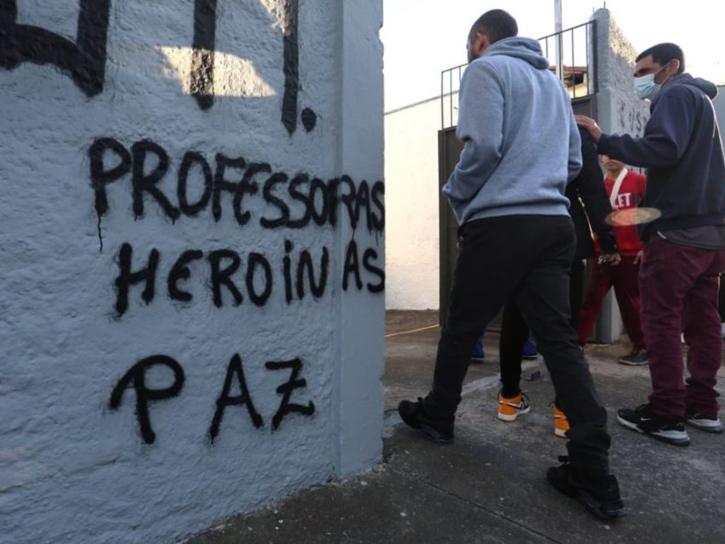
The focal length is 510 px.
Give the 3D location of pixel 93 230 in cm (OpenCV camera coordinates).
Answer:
(-77, -12, 147)

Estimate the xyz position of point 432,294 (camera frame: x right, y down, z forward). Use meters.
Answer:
(1.19, 0.38, 8.77)

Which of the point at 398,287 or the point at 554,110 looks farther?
the point at 398,287

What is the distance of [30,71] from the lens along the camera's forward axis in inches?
53.9

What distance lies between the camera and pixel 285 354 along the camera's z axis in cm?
192

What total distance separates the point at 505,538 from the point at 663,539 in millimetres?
527

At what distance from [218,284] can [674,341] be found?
7.04 feet

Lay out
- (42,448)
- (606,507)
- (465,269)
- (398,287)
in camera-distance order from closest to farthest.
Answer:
(42,448)
(606,507)
(465,269)
(398,287)

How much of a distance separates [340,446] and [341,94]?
141cm

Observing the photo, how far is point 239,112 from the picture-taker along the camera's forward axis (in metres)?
1.78

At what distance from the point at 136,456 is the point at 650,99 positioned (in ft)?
10.5

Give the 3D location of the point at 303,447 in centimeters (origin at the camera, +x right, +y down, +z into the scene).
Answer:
(-23, 68, 199)

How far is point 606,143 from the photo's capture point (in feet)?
8.51

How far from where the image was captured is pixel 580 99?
4869 millimetres

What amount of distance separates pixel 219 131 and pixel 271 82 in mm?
295

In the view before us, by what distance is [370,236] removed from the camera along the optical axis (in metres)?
2.17

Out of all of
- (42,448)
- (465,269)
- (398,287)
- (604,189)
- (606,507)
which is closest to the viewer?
(42,448)

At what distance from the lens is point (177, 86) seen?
1637mm

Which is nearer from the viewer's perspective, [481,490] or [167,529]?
[167,529]

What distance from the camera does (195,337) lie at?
1688 mm

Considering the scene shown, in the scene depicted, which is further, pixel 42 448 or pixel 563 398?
pixel 563 398

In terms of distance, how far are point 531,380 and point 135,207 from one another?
2.86 m

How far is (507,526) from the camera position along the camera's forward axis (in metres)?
1.79
